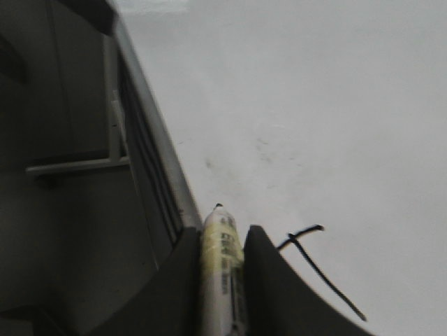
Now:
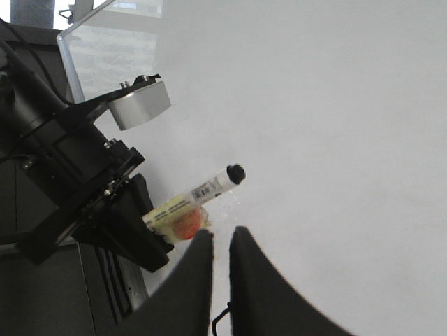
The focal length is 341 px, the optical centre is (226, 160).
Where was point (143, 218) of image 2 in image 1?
moved
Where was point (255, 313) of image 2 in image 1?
on the gripper
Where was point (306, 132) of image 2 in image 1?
[393, 35]
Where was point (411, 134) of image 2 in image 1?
out of view
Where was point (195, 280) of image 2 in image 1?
on the gripper
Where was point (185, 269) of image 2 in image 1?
on the gripper
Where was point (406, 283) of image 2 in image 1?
out of view
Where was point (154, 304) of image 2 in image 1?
on the gripper
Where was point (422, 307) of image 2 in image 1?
out of view
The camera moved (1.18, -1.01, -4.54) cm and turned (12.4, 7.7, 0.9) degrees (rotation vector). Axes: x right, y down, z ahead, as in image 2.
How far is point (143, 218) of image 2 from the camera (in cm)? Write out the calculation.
In image 1: it moved, so can't triangulate
Depth by eye ≈ 29.4 cm
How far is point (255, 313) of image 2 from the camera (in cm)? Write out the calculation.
In image 1: it moves with the camera, so can't triangulate
Depth by eye ≈ 6.7 cm
